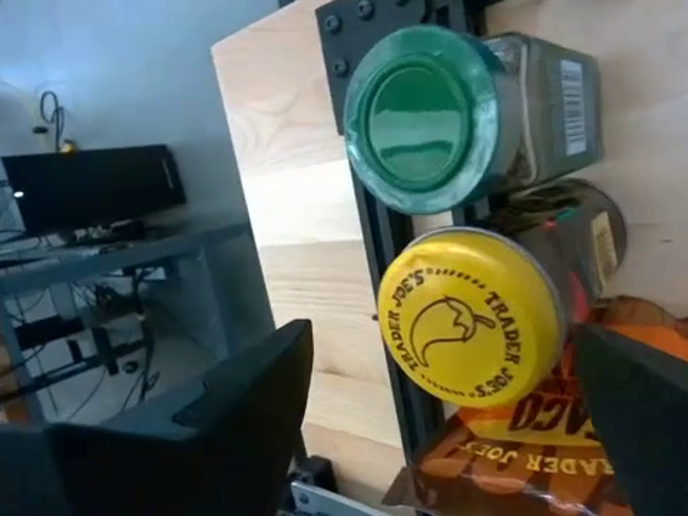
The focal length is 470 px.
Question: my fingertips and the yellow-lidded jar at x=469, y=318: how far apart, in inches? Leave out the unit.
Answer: 0.4

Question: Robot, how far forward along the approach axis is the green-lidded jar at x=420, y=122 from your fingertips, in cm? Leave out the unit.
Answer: 1.7

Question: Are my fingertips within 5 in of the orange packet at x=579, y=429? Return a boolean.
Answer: True

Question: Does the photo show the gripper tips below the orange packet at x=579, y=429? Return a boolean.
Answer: False

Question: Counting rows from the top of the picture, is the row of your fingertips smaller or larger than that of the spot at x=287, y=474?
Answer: Smaller

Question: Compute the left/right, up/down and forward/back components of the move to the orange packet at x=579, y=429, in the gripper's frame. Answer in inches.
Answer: right 1.8; down 1.4; forward 0.6

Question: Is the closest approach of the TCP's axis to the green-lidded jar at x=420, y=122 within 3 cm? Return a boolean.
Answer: False

